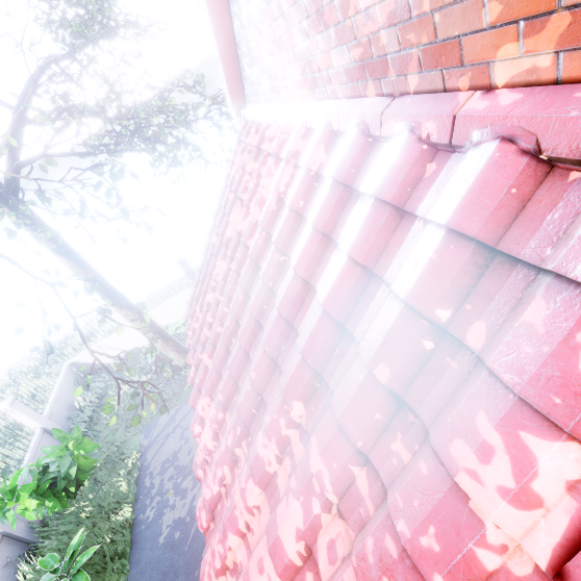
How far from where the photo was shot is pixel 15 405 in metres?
10.8

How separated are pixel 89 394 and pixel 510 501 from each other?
15.3 m

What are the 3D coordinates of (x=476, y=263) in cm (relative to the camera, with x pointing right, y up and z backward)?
(81, 11, -141)

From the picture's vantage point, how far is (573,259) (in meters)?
1.04

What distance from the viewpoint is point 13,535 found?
28.5ft

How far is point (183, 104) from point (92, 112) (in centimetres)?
228

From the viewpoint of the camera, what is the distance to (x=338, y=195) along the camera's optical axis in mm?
2561

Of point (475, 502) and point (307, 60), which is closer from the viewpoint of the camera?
point (475, 502)

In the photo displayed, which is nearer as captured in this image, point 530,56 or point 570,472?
point 570,472

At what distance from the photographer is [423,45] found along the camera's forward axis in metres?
1.74

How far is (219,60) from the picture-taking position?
513 centimetres

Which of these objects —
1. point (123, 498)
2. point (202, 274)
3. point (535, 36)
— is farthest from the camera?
point (123, 498)

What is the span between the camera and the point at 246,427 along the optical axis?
335 centimetres

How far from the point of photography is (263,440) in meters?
2.80

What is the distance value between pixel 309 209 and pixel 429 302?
5.99 ft

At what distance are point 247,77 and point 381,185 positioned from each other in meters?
4.51

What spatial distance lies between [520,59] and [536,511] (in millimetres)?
1676

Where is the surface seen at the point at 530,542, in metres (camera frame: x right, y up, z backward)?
(0.78, -0.82, -1.03)

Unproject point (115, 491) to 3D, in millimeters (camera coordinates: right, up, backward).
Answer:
(-4783, -5529, -9262)

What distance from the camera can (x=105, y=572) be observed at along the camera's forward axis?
24.9 ft

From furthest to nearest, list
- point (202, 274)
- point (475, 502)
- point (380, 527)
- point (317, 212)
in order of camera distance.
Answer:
point (202, 274) → point (317, 212) → point (380, 527) → point (475, 502)

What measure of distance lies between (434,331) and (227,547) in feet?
9.81

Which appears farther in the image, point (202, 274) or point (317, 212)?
point (202, 274)
